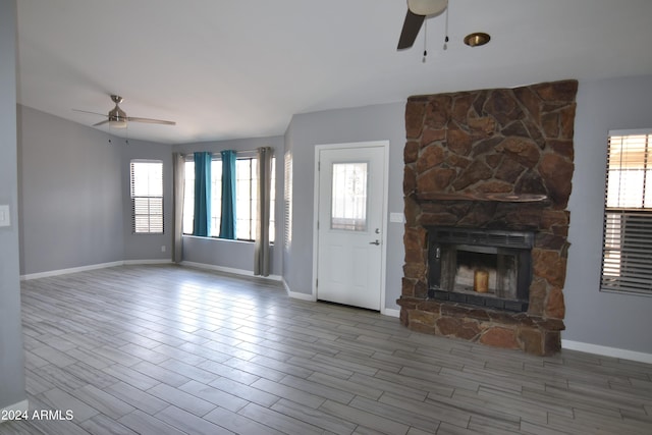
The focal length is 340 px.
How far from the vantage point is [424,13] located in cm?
164

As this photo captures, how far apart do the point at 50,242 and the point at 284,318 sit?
15.7 ft

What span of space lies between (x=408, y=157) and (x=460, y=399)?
2.62 meters

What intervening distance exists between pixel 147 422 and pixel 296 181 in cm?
342

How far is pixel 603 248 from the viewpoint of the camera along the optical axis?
11.1 feet

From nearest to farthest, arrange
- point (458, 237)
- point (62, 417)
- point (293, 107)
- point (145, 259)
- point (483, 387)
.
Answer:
point (62, 417) → point (483, 387) → point (458, 237) → point (293, 107) → point (145, 259)

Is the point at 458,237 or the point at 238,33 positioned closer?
the point at 238,33

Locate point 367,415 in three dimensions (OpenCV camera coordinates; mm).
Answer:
(288, 1378, 2371)

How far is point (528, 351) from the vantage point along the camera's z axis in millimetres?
3424

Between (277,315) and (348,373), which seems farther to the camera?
(277,315)

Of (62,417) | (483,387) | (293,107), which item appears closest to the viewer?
(62,417)

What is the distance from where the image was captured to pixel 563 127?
3445 mm

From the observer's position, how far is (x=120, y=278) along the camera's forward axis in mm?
6062

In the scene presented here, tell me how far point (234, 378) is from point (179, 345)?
92 cm

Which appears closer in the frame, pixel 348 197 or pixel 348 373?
pixel 348 373

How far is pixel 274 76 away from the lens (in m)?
3.61

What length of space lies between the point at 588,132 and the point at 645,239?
115 cm

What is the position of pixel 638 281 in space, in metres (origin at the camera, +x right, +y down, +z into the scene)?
(3.00, 0.62, 3.26)

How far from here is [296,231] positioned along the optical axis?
5043 mm

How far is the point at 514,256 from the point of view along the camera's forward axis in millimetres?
3680

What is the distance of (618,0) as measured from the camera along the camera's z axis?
2.16 meters

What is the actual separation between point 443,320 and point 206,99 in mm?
3977

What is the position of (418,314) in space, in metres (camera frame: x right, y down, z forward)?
(1.06, 1.11, 3.91)
